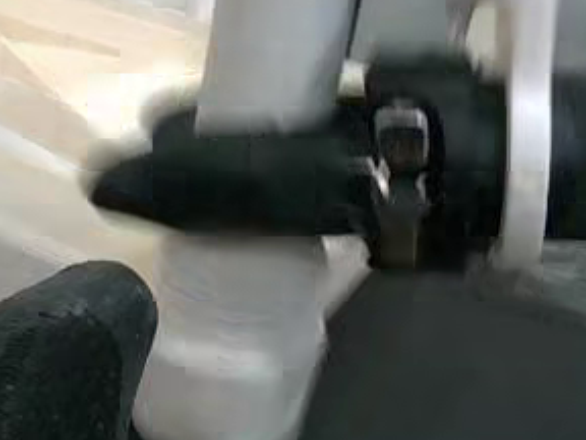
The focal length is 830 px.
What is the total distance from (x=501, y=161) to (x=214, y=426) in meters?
0.11

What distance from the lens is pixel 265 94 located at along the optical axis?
0.20 meters

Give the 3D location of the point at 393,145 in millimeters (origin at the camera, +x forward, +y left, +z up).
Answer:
(195, -24, 17)

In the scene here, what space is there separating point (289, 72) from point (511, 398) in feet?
0.58

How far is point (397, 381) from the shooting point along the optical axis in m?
0.32

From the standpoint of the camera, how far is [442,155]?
0.19 metres

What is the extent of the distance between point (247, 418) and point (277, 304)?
0.121 feet

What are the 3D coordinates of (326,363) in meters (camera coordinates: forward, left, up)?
(0.318, -0.013, -0.054)

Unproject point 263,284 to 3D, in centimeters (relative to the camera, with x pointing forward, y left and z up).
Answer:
(22.2, 0.7, -1.7)

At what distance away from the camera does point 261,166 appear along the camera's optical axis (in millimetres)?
197

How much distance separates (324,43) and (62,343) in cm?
13.5

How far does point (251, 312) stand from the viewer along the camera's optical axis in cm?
22.7

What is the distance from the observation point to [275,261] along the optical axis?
8.60 inches

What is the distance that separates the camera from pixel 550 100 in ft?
0.64

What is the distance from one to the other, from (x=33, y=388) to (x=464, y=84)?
0.485 feet

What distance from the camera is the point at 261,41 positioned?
7.84 inches

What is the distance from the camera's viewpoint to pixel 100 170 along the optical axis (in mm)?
216

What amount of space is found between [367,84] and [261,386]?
8.9 cm
